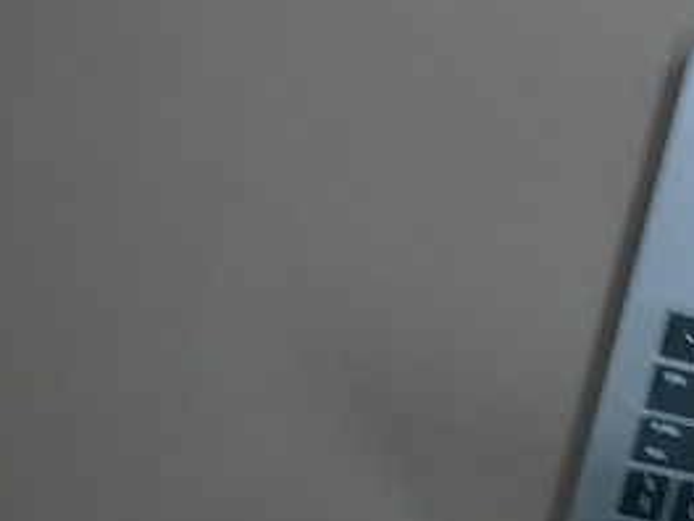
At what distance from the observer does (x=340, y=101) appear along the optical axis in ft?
1.300

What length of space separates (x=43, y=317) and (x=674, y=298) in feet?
0.664

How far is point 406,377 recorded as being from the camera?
40.3 cm

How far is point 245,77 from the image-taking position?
392 mm

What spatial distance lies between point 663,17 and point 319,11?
0.117 metres

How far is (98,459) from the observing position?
39.3 cm

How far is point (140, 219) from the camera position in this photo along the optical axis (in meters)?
0.390

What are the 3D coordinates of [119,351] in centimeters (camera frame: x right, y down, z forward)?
(-6.9, 2.8, 39.2)

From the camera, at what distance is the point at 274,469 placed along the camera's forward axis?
0.400 metres

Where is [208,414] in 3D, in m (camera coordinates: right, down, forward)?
(-0.043, 0.048, 0.396)

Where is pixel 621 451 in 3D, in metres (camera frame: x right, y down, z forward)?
(0.092, 0.065, 0.405)

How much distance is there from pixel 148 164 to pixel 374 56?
7.9cm

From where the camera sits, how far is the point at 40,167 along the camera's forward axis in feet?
1.267

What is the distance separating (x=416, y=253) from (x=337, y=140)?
45mm

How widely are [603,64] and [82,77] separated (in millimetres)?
167

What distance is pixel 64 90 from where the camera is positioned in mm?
386

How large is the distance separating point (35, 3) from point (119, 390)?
0.120 metres

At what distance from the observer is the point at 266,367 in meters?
0.398
